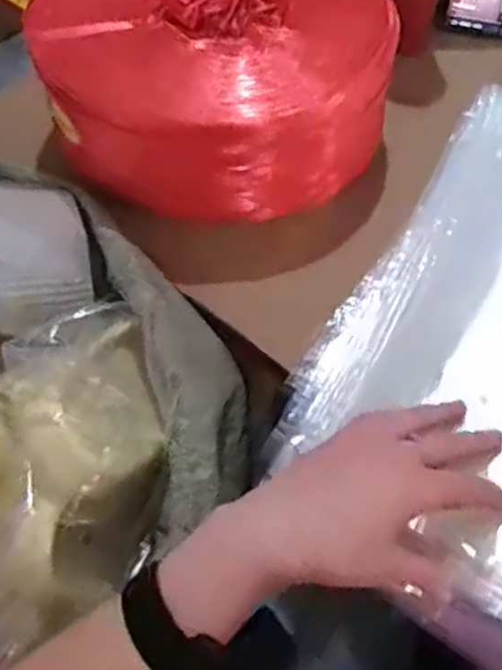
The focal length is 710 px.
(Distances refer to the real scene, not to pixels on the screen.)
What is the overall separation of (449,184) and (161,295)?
242 millimetres

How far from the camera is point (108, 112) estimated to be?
0.555m

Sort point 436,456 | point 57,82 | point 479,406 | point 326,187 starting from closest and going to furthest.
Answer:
point 436,456 < point 479,406 < point 57,82 < point 326,187

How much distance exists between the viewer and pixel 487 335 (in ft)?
1.635

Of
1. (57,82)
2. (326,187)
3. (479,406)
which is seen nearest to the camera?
(479,406)

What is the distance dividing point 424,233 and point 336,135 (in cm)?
10.9

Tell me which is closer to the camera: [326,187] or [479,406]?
[479,406]

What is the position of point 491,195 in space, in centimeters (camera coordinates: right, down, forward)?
(19.2, -11.1, 53.9)

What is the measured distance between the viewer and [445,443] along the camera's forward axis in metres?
0.443

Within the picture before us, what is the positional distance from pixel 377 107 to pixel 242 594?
14.60 inches

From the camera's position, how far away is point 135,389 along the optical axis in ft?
1.629

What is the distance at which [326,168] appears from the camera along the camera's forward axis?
581mm

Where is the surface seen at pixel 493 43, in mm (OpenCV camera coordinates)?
(258, -310, 698)

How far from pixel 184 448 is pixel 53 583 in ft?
0.321

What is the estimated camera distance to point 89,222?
54.9 centimetres

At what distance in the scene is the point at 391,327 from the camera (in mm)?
502

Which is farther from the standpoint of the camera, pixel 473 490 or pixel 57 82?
pixel 57 82

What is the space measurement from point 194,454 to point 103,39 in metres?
0.314

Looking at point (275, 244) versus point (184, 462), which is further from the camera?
point (275, 244)

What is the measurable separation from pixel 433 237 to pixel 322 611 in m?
0.282

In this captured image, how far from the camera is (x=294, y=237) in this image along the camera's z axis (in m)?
0.629

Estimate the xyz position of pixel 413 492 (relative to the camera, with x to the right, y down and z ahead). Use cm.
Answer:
(9.3, 8.8, 41.2)

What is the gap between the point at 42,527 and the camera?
43.1 cm
